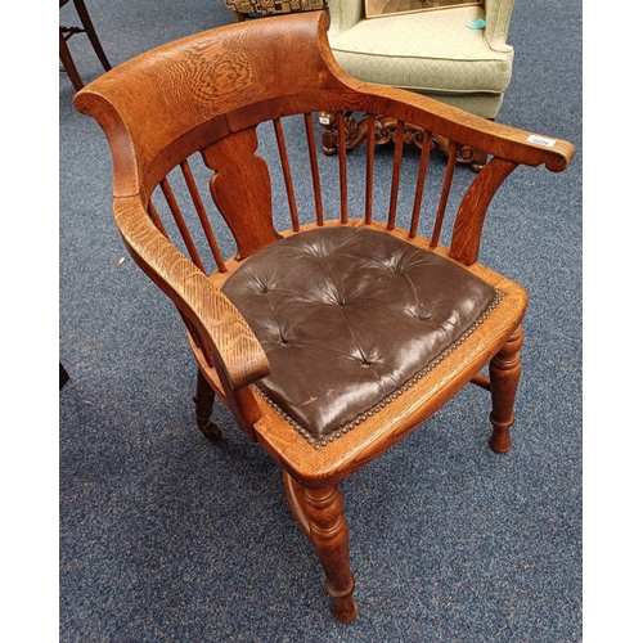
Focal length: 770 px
<question>How far into the scene is the turned chair leg at pixel (327, 540), counting from the camera? (in meters) Roughly is fine.</question>
<answer>around 1.3 m</answer>
<question>How far into the scene is the spot at (548, 412), counting from the camera? (in meters) Roughly is fine.</question>
<answer>around 1.8 m</answer>
<question>How far into the scene is the chair armrest at pixel (194, 300), counting from the camera? (in meters) Roughly is fine.</question>
<answer>around 1.1 m</answer>
<question>How far into the scene is the brown leather cushion at pixel (351, 322), counting from the camera? (in meters) Roughly is fine.</question>
<answer>around 1.4 m</answer>
<question>How far into the scene is the spot at (335, 437), counting from the camera? (in meters) Roughly is fine.</question>
<answer>around 1.2 m</answer>
<question>How far into the scene is the spot at (148, 387), counting from the camera? (in meters) Roughly is fine.</question>
<answer>around 1.9 m</answer>
<question>What's the 3D distance the chair armrest at pixel (194, 300) to the turned chair leg at pixel (327, 540)? (in meters) Roughly is fine.</question>
<answer>around 0.5 m</answer>
<question>Estimate the camera's range to the spot at (205, 481). (in meters) Roughly is fine.</question>
<answer>around 1.7 m</answer>
